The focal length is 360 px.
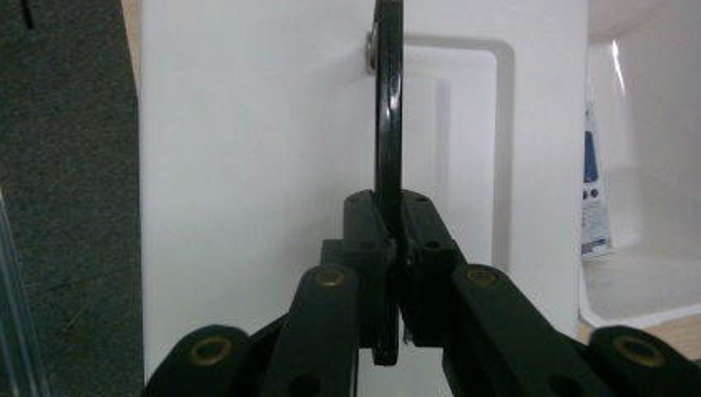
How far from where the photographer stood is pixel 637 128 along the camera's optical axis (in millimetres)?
360

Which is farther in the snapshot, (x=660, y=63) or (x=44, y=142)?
(x=44, y=142)

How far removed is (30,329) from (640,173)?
3.997 feet

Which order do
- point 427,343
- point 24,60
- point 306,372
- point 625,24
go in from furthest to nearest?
point 24,60 → point 625,24 → point 427,343 → point 306,372

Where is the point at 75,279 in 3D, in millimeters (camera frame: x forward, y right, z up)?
(869, -668, -198)

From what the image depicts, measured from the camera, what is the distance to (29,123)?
837 mm

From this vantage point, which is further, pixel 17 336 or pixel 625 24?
pixel 17 336

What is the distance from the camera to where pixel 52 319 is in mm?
867

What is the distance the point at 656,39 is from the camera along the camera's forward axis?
0.356 meters

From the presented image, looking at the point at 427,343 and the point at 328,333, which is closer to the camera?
the point at 328,333

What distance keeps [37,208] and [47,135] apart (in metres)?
0.175

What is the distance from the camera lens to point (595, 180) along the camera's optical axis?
1.187ft

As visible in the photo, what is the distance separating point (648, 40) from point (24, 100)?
1162 millimetres

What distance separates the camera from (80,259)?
868mm

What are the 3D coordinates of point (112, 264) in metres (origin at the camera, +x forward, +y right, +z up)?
(0.879, -0.585, -0.163)

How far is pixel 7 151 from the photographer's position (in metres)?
0.834

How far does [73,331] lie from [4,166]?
0.421 m

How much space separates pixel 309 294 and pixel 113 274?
1.010m

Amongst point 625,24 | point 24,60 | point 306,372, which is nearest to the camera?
point 306,372

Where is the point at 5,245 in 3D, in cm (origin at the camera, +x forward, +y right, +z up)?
(83.1, -79.9, -10.8)

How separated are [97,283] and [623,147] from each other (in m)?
1.066

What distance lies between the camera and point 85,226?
865mm

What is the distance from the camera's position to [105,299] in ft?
2.891
